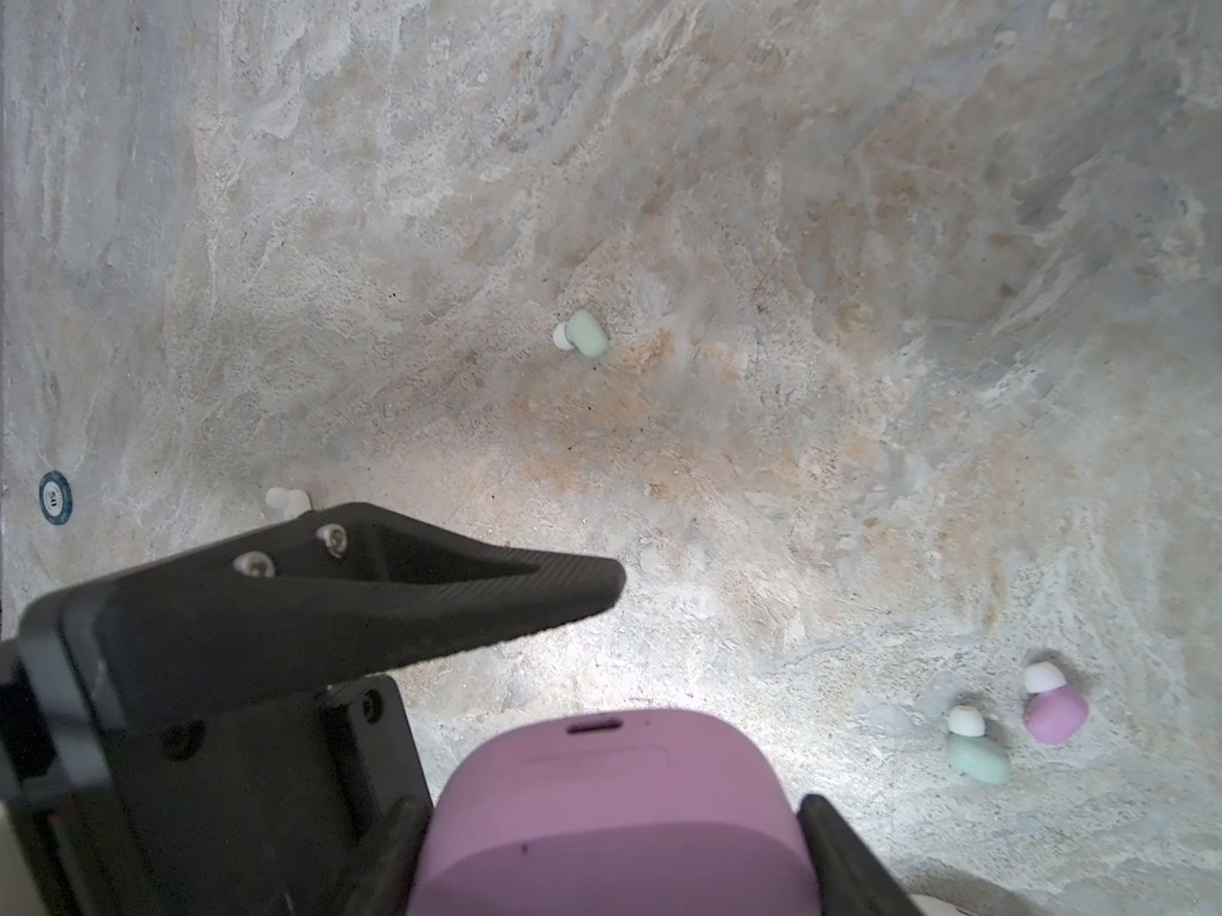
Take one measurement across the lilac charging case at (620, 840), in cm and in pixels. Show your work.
Actual size ≈ 5.2 cm
Opposite edges: (424, 840), (803, 840)
Size in pixels = 803 − 424 = 379 px
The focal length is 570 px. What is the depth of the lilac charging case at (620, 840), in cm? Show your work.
Depth = focal length × actual size / size in pixels = 570 × 5.2 / 379 = 7.8 cm
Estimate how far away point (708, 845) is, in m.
0.074
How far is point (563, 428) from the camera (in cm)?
28.8
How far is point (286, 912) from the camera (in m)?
0.108
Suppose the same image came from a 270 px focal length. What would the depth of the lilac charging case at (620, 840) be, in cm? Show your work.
Depth = focal length × actual size / size in pixels = 270 × 5.2 / 379 = 3.7 cm
